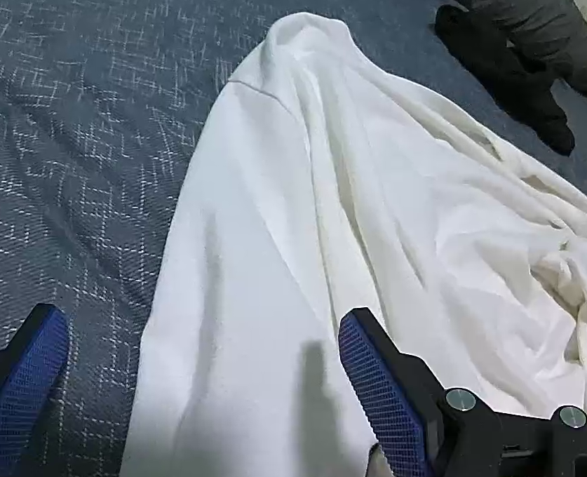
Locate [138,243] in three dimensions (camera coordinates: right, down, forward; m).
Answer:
(-0.057, 0.003, 0.156)

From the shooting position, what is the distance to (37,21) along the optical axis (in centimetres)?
18.8

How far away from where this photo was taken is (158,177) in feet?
0.579

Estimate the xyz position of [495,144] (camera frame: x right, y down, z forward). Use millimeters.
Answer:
(168, -70, 324)

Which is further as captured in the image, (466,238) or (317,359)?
(466,238)

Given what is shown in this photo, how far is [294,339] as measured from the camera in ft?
0.516

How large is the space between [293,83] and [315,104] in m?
0.018

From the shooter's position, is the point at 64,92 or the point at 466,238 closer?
the point at 64,92

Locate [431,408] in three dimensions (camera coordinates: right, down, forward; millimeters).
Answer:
(31, 37, 87)

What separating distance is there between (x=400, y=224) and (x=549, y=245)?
168 mm

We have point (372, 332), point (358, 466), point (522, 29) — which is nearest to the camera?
point (372, 332)

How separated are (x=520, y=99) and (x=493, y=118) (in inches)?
3.31

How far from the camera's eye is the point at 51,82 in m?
0.171

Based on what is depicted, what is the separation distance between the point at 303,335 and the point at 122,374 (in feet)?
0.217

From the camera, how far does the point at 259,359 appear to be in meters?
0.147

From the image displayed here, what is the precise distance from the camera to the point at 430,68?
0.467 meters

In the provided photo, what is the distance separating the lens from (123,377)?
128 mm

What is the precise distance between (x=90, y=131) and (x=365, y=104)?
17.2 cm

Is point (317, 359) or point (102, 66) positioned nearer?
point (317, 359)

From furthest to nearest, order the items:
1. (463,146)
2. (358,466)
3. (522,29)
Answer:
(522,29) → (463,146) → (358,466)

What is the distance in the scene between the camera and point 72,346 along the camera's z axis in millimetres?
124

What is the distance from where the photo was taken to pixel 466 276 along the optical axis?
9.51 inches

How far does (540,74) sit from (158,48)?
540 millimetres
